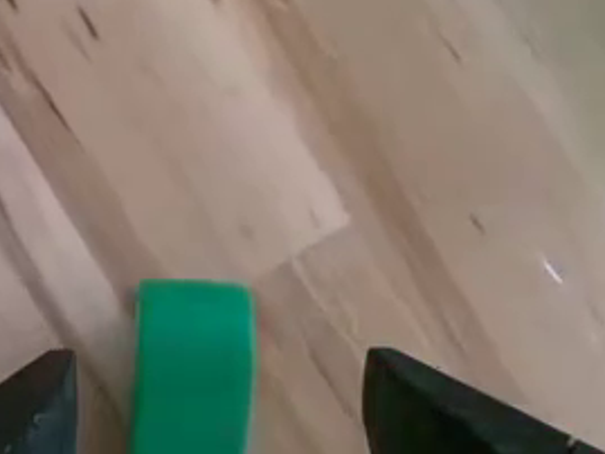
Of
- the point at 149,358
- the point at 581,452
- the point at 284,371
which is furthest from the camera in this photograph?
the point at 284,371

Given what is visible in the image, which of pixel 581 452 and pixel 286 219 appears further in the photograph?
pixel 286 219

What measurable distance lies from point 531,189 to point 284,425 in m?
0.068

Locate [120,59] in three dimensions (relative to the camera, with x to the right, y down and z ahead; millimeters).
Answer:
(-35, -32, 139)

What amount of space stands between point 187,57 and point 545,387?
9.3 centimetres

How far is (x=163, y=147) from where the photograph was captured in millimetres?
138

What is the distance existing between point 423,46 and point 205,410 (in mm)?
86

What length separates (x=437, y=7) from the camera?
0.158 meters

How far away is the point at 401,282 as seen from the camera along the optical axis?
14.5 centimetres

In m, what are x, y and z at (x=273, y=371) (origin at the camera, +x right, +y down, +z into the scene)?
(-0.006, 0.027, 0.136)

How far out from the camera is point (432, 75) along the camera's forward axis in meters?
0.155

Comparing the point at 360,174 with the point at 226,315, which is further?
the point at 360,174

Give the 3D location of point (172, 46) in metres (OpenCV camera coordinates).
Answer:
(-0.026, -0.035, 0.142)

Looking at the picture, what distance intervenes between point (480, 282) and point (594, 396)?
0.031 m

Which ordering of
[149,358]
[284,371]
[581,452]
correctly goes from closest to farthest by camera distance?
1. [581,452]
2. [149,358]
3. [284,371]

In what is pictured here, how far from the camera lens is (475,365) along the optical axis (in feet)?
0.479

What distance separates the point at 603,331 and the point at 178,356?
0.085m

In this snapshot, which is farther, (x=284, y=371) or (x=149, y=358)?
(x=284, y=371)

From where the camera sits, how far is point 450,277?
148mm

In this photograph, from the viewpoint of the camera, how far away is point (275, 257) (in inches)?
5.50

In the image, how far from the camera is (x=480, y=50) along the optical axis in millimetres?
158

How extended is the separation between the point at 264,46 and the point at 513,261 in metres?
0.064

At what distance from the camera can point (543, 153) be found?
0.515ft
